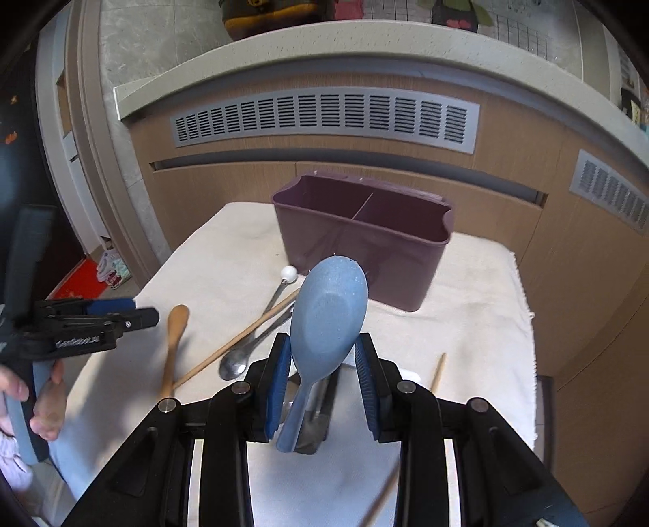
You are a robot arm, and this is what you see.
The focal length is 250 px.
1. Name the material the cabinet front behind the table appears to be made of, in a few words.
Light wood or wood veneer
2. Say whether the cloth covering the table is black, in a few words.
No, it's white.
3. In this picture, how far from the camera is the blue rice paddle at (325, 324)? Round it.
11 centimetres
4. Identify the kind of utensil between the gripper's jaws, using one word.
Spoon
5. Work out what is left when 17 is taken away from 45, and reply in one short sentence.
Taking 17 away from 45 leaves 28.
